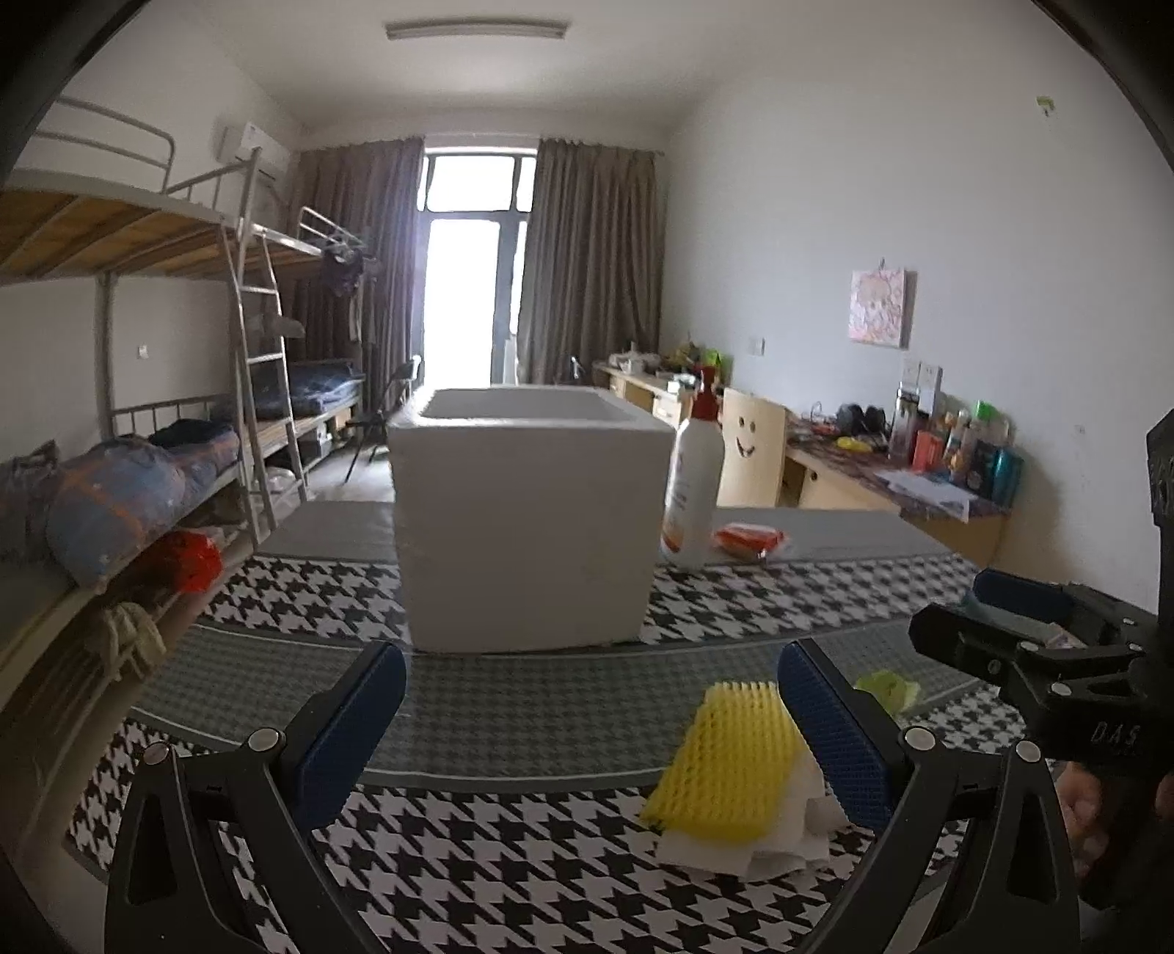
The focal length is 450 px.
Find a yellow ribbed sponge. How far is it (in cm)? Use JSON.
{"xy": [723, 783], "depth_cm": 18.6}
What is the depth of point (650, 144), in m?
3.025
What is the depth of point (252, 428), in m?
1.332
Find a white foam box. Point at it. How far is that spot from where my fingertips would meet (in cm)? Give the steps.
Where the fingertips would meet: pixel (588, 628), depth ≈ 13.1 cm
White foam box: pixel (527, 494), depth ≈ 25.9 cm
Ahead = object depth − fingertip depth = 25.9 − 13.1 = 12.8 cm
Right of the fingertips ≈ -3.5 cm
Down from the fingertips ≈ -4.4 cm
Total distance = √(ahead² + right² + down²) = √(12.8² + (-3.5)² + (-4.4)²) = 14.0 cm
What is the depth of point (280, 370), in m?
1.588
